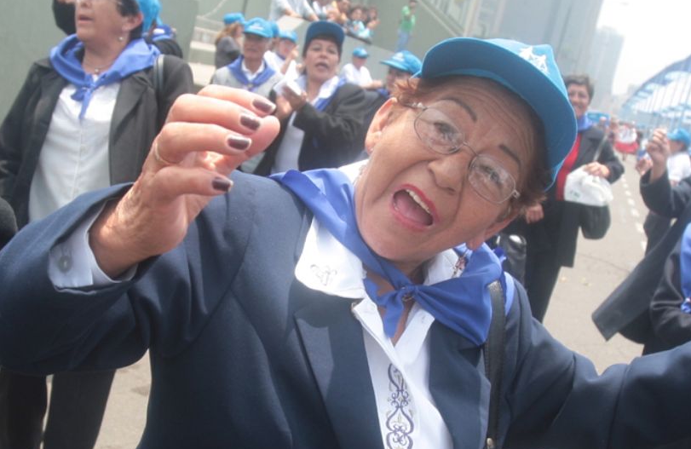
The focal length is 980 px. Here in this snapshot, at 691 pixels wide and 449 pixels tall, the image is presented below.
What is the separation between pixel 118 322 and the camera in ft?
4.55

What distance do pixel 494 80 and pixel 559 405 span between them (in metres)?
0.67

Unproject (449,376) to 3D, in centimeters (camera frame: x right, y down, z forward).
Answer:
(18, 27, 172)

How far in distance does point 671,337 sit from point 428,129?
2603 mm

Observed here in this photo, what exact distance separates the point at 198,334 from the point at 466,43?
2.18ft

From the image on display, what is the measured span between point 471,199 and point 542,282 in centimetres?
473

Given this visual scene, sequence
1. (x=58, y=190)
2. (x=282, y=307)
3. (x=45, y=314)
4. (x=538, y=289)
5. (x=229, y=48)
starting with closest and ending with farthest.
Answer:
(x=45, y=314) < (x=282, y=307) < (x=58, y=190) < (x=538, y=289) < (x=229, y=48)

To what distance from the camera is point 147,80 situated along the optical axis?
4.23 meters

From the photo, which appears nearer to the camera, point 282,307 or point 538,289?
point 282,307

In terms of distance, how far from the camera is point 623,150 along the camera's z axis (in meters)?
31.5

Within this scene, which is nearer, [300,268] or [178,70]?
[300,268]

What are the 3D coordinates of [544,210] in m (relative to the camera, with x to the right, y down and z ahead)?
(1.22, -0.08, 6.00)

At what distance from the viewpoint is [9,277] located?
1.31 m

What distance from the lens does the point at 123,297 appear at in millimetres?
1368

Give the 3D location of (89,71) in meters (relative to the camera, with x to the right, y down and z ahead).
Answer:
(-1.07, -0.63, 4.21)

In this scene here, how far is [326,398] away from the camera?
151 centimetres

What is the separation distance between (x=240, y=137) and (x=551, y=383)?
3.17 ft

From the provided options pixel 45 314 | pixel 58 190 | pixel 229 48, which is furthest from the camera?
pixel 229 48

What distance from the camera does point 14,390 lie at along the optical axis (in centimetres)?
417

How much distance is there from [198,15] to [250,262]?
2036cm

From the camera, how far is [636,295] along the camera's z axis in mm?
4359

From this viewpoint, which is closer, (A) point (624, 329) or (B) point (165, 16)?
(A) point (624, 329)

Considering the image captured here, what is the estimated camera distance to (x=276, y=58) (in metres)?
9.44
